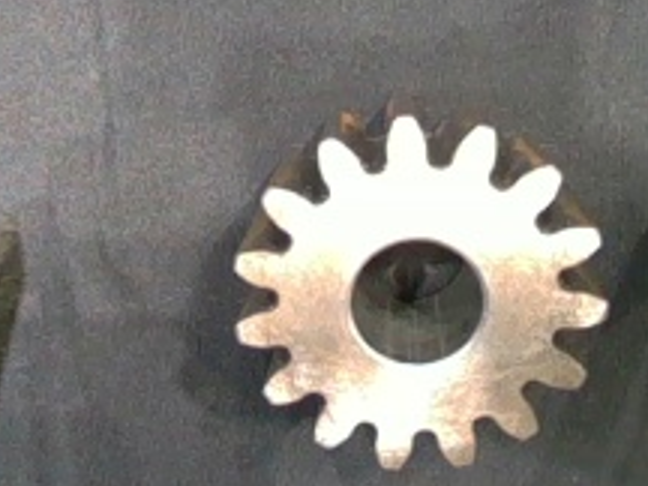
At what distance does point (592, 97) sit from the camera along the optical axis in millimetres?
127

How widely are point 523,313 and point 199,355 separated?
0.051m

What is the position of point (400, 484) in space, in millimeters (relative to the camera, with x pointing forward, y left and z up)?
(144, -11, -36)

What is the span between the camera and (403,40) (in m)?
0.127

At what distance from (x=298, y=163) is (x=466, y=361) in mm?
33

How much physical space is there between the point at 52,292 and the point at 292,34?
0.164ft

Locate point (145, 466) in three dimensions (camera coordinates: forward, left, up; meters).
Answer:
(0.145, 0.027, -0.034)

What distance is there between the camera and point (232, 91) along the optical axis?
0.424 ft

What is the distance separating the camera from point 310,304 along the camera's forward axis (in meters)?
0.109

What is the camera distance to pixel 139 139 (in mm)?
131

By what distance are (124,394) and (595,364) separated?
0.221 feet

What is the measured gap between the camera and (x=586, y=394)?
0.454ft

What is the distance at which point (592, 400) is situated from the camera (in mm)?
138

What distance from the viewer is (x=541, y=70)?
0.127 meters

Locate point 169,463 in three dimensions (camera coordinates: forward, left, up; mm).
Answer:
(145, 24, -33)

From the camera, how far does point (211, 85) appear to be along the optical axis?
5.08 inches

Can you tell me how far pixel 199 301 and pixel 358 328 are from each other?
0.110 feet

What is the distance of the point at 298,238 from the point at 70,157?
0.043 metres
